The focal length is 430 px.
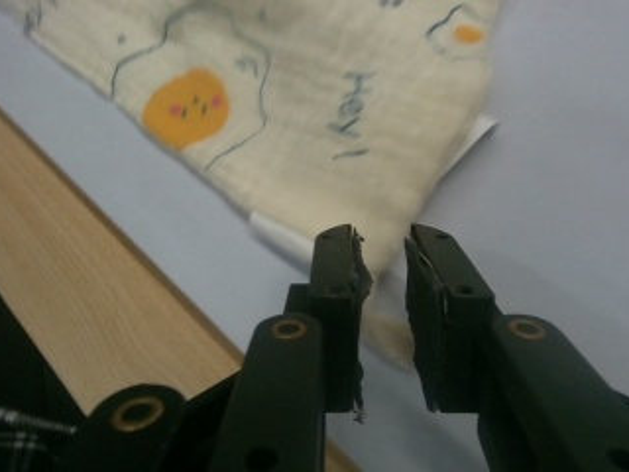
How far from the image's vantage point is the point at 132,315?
0.512ft

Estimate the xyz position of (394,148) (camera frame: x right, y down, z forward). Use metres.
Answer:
(0.029, -0.032, 0.155)

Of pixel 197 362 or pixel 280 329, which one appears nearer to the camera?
pixel 280 329

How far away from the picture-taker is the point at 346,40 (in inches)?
6.81

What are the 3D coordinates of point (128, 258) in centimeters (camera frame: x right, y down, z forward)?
(-7.1, 0.9, 16.9)

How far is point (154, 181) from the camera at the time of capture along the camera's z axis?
18.2 cm

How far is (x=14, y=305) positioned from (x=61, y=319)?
22mm

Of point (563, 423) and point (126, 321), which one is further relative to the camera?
point (126, 321)

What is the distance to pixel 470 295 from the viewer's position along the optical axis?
2.89 inches

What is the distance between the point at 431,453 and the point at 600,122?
12.9 centimetres

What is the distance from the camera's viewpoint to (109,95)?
201mm

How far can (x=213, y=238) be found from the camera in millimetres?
167

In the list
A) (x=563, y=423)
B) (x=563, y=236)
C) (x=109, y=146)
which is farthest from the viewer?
(x=109, y=146)

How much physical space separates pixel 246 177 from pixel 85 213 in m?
0.07

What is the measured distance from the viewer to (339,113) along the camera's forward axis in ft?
0.55

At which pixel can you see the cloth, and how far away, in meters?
(323, 89), 0.172 meters

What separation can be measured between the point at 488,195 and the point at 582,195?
0.03 m

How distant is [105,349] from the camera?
0.15 m
